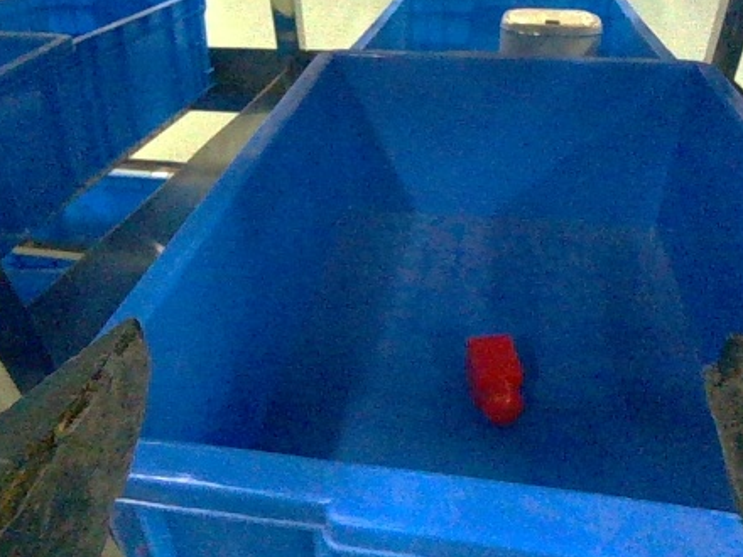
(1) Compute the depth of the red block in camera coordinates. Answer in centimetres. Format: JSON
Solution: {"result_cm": 45.2}
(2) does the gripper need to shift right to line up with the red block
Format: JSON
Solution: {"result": true}
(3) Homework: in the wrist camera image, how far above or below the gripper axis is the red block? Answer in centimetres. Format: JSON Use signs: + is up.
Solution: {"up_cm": -26.4}
